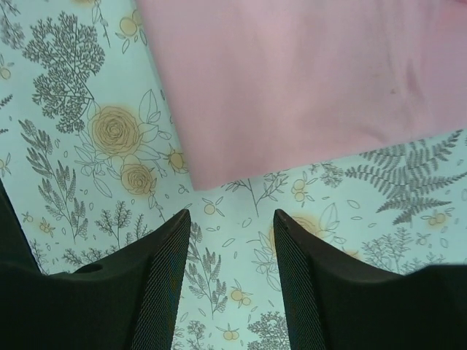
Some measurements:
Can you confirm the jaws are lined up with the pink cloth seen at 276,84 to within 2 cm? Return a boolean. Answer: False
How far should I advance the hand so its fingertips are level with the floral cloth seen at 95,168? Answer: About 7 cm.
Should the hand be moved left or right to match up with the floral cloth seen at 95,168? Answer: Left, no doubt.
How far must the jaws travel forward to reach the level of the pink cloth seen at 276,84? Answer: That'd be 11 cm.
